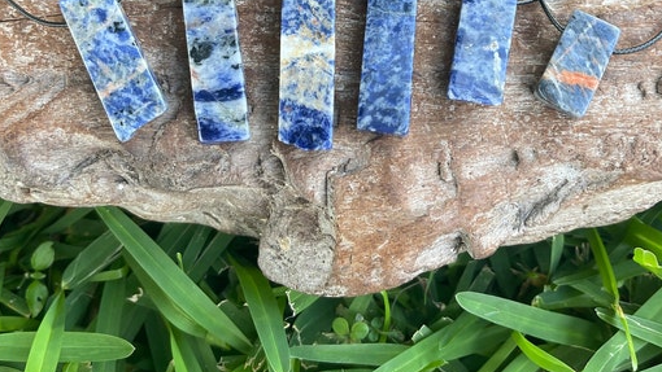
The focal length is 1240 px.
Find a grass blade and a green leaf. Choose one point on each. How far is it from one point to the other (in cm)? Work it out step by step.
Grass blade: at (171, 279), depth ≈ 30.6 cm
Green leaf: at (649, 310), depth ≈ 31.1 cm
Difference in the image plane ≈ 12.0 cm
Depth difference = 31.1 - 30.6 = 0.5 cm
Distance = sqrt(difference in the image plane^2 + depth difference^2) = sqrt(12.0^2 + 0.5^2) = 12.0 cm
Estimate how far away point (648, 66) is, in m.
0.285
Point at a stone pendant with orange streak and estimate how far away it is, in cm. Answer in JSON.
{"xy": [578, 64], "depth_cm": 27.7}
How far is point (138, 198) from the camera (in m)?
0.284
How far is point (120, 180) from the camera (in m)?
0.281
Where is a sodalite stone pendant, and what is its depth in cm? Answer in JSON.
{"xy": [306, 44], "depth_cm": 27.4}
